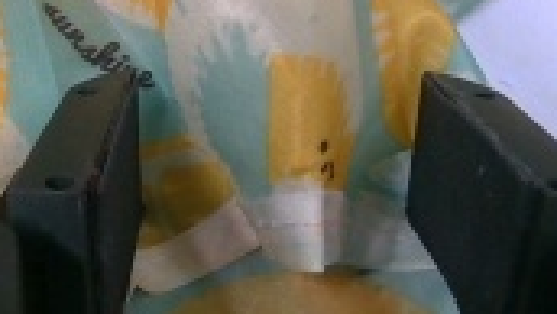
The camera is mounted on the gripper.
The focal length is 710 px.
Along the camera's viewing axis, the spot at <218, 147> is 92 mm out.
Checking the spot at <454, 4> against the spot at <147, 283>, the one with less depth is the spot at <147, 283>.
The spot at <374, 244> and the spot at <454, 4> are 49 mm apart.
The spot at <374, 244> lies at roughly 89 mm from the camera.
